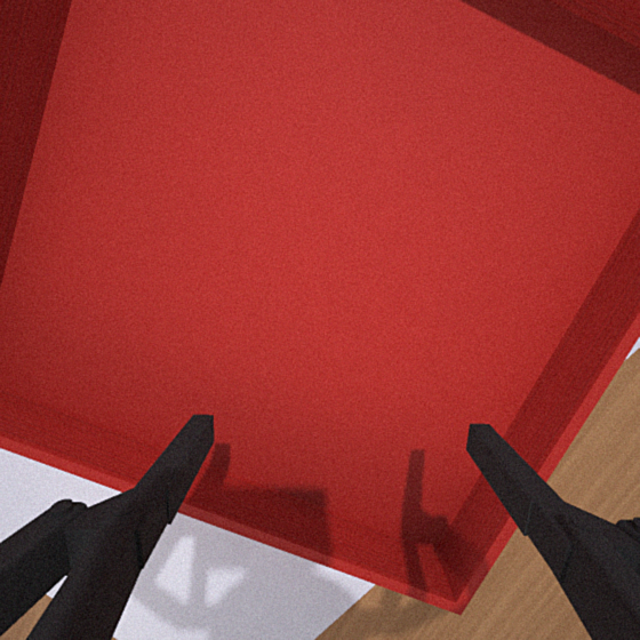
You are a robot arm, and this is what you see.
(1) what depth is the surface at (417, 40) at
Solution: 16 cm
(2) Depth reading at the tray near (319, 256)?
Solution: 18 cm
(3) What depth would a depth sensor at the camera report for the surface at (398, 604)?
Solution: 23 cm
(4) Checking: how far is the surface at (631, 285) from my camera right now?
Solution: 16 cm
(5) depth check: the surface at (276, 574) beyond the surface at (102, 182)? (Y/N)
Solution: Y
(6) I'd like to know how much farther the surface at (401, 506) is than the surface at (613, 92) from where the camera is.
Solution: 5 cm
